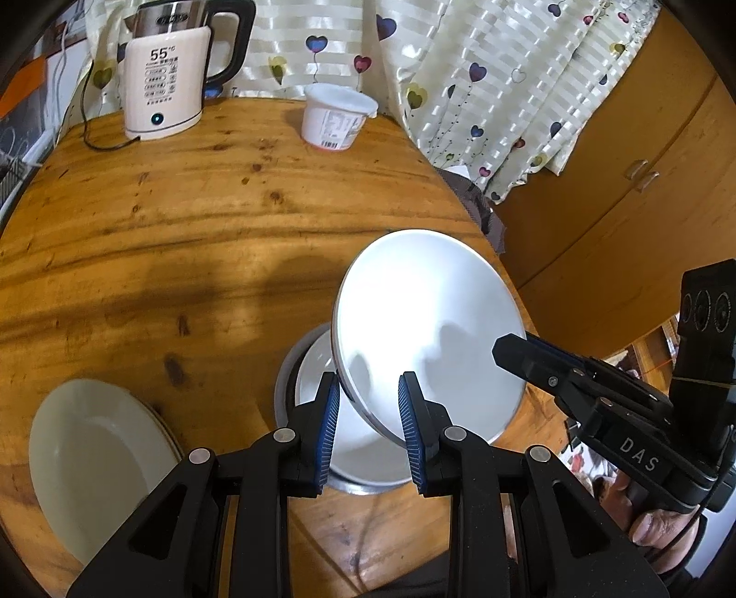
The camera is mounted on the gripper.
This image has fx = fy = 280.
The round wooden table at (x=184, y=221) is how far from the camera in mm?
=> 244 millimetres
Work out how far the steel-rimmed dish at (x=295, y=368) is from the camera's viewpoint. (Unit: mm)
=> 183 millimetres
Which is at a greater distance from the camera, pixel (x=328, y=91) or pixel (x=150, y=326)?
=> pixel (x=328, y=91)
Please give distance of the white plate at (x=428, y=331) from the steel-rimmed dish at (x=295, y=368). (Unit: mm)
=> 90 millimetres
